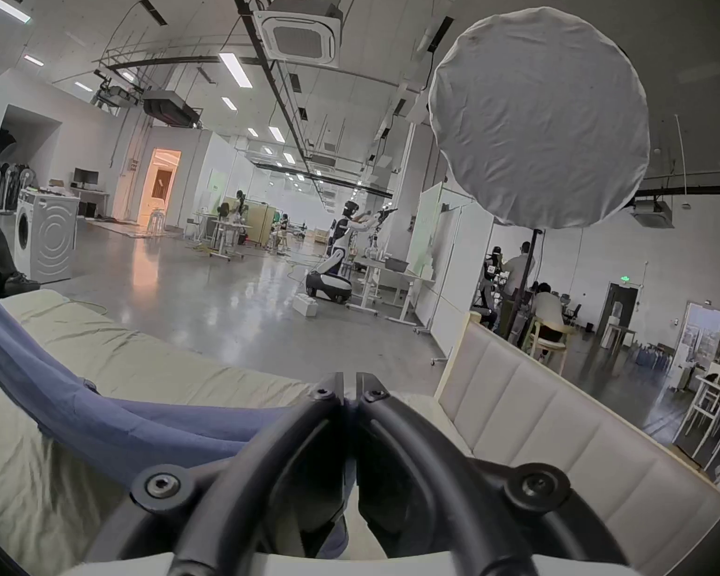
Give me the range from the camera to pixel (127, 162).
4.62 m

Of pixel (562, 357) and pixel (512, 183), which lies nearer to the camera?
pixel (512, 183)

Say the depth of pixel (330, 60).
2.55 m

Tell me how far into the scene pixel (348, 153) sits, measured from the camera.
7.20 m

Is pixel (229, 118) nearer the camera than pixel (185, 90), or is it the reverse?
pixel (185, 90)

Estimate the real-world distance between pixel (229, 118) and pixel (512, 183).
8.12 m

